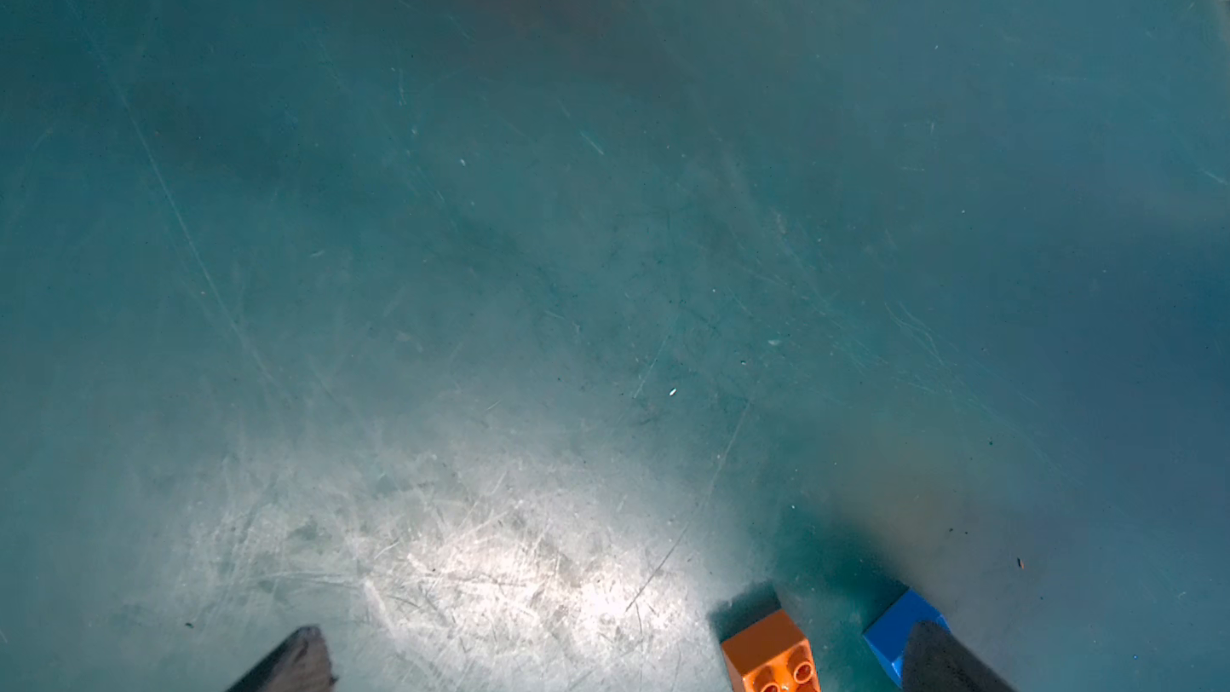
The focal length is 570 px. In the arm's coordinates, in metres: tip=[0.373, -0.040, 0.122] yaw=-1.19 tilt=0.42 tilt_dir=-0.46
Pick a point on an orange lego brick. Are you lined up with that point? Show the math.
Orange lego brick: pixel (770, 665)
Spot straight below the gripper: (517, 388)
Offset right in the image ≈ 0.096 m
Offset up in the image ≈ -0.114 m
Image right, in the arm's axes = (cos(yaw), sin(yaw)) = (cos(-1.19), sin(-1.19)) = (0.372, -0.928)
Image up, in the arm's axes = (-sin(yaw), cos(yaw)) = (0.928, 0.372)
Move = offset right × image right + offset up × image up = 0.096 × (0.372, -0.928) + (-0.114) × (0.928, 0.372) = (-0.070, -0.131) m
New position = tip + move = (0.373, -0.040) + (-0.070, -0.131) = (0.303, -0.171) m
Length of the move = √((-0.070)² + (-0.131)²) = 0.149 m
Lined up (within 0.02 m)? 0.149 ≥ 0.02, so no
